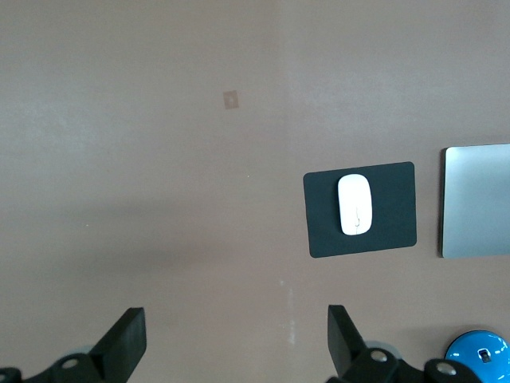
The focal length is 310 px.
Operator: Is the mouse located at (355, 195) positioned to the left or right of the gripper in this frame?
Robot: right
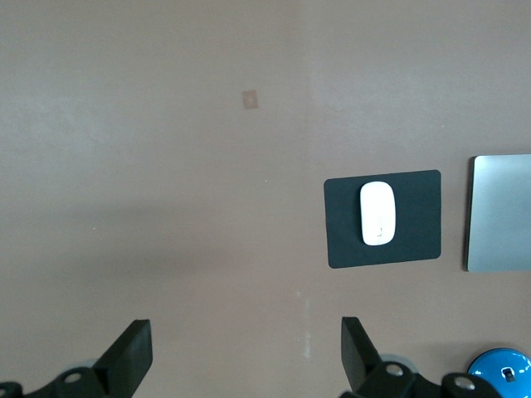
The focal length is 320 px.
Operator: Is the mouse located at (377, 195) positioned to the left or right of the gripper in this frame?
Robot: right
